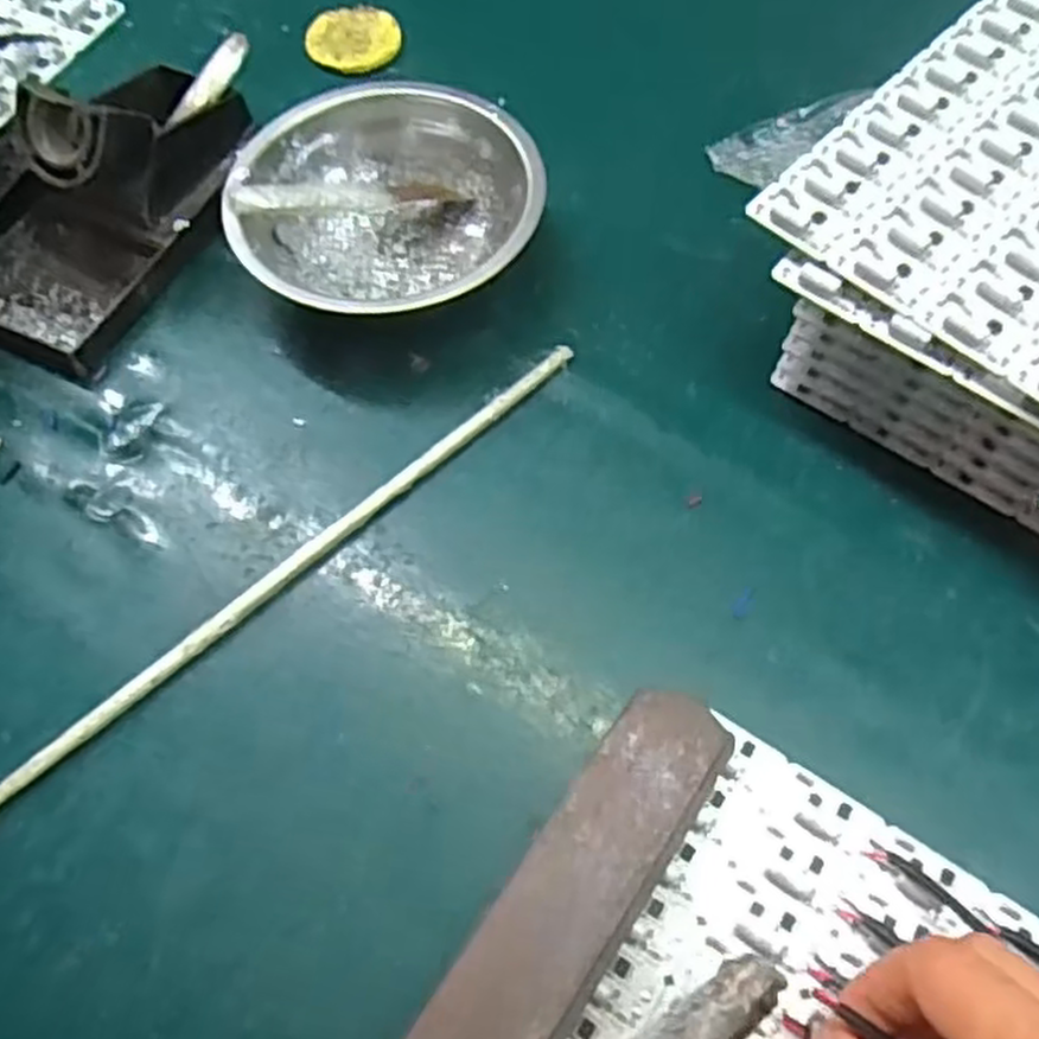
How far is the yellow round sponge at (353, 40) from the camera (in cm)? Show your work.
Endpoints: (304, 40), (403, 40)
Physical span ≈ 5.1 cm
Span in pixels = 403 - 304 = 99 px
Focal length ≈ 920 px
Depth = focal length × physical span / span in pixels = 920 × 5.1 / 99 = 47.4 cm
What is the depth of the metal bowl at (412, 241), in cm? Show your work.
Endpoints: (219, 198), (546, 198)
Physical span ≈ 14.0 cm
Span in pixels = 546 - 219 = 327 px
Depth = focal length × physical span / span in pixels = 920 × 14.0 / 327 = 39.4 cm
